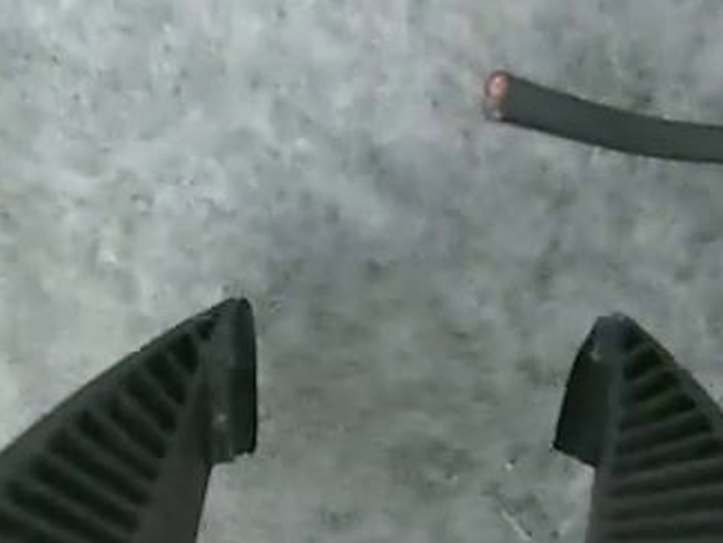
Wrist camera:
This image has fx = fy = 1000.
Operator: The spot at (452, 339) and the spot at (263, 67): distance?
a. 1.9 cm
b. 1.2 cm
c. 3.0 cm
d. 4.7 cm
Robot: d
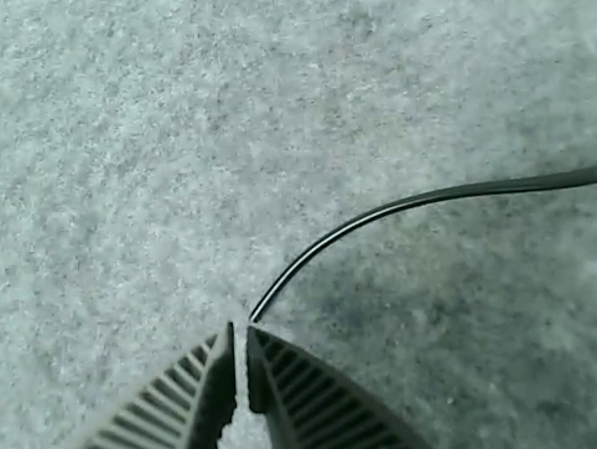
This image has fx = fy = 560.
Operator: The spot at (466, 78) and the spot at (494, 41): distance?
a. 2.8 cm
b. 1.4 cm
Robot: b
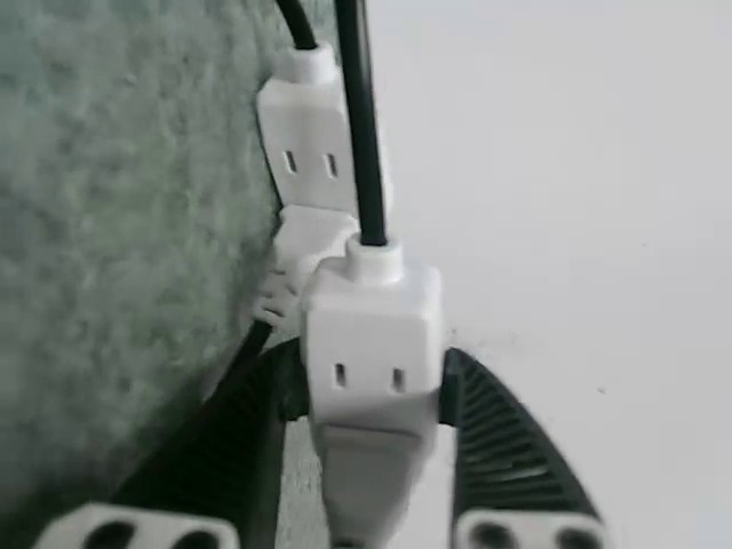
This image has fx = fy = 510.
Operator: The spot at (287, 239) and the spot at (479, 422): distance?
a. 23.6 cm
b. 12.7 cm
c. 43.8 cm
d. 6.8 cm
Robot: d
